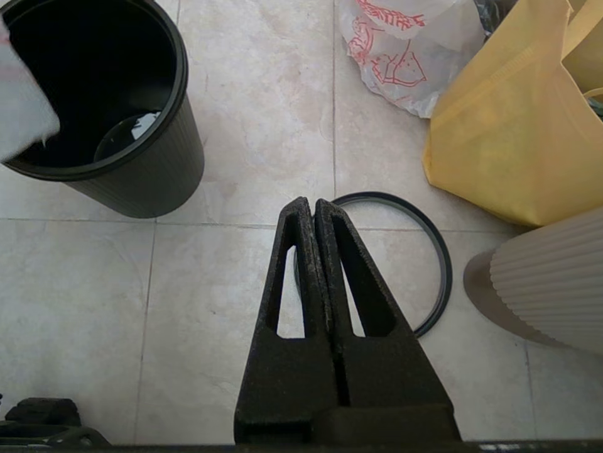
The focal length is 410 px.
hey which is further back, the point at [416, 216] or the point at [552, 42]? The point at [416, 216].
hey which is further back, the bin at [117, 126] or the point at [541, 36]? The bin at [117, 126].
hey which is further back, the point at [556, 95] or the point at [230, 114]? The point at [230, 114].
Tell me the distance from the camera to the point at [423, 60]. Approximately 65.1 cm.
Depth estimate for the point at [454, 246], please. Approximately 68.4 cm.
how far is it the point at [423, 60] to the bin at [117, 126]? Approximately 52.6 cm.
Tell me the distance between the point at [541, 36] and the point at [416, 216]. Approximately 30.6 cm.
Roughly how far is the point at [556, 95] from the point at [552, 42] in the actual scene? Approximately 5.4 cm.
